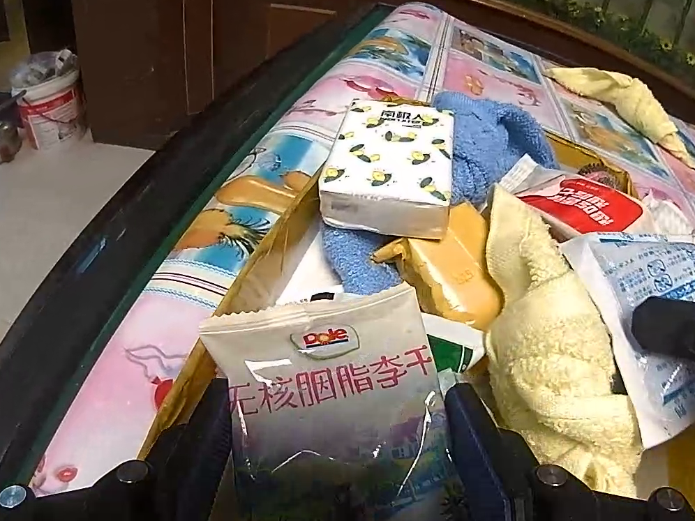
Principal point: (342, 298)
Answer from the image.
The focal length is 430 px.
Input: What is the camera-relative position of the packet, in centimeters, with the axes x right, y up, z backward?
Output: (10.3, 0.0, -13.0)
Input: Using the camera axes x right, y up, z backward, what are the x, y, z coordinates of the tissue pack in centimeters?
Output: (2.1, 5.1, -17.6)
